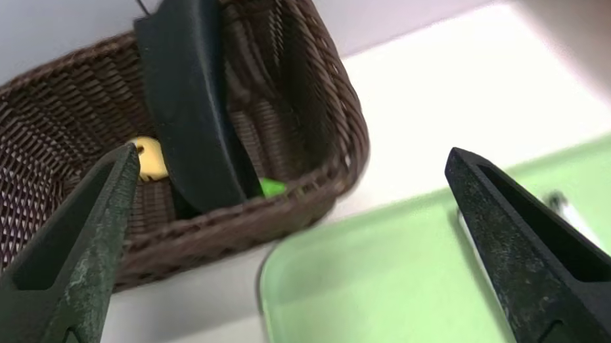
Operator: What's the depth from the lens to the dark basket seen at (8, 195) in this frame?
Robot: The dark basket seen at (8, 195) is at a depth of 31.8 cm.
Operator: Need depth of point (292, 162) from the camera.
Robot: The picture puts point (292, 162) at a depth of 33.3 cm.
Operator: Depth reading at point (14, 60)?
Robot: From where the picture was taken, point (14, 60) is about 31.6 cm away.
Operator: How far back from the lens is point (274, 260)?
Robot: Along the camera's viewing axis, point (274, 260) is 29.2 cm out.
